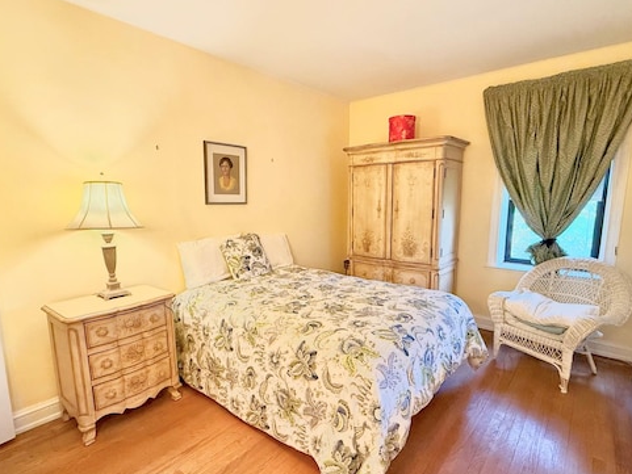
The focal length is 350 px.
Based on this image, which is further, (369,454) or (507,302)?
(507,302)

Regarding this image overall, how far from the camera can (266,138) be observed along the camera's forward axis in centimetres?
339

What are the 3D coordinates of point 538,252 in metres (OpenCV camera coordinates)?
(1.99, 0.15, 3.08)

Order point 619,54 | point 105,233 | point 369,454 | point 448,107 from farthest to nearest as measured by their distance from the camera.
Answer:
point 448,107, point 619,54, point 105,233, point 369,454

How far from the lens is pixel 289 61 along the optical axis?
3050 millimetres

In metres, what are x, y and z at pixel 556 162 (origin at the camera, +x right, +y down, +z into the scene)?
(2.03, -0.62, 2.95)

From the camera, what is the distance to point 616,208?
2841 millimetres

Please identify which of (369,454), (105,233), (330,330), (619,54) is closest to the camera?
(369,454)

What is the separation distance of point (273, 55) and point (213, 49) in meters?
0.48

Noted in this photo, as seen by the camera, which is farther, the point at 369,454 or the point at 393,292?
the point at 393,292

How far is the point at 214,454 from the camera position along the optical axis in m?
1.86

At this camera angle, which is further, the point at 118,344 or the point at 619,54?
the point at 619,54

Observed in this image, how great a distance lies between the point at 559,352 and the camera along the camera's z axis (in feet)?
8.34

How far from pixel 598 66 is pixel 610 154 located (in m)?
0.71

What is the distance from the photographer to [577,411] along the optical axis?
2.17 m

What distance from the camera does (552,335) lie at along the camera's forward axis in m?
2.48

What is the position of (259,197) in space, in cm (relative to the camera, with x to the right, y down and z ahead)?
(-54, -37, 337)

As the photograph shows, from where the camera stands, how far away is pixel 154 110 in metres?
2.58

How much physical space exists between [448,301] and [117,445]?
2.17 metres

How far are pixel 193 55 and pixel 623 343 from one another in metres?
4.19

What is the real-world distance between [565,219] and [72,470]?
382cm

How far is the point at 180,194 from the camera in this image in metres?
2.78

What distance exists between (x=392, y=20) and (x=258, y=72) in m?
1.37
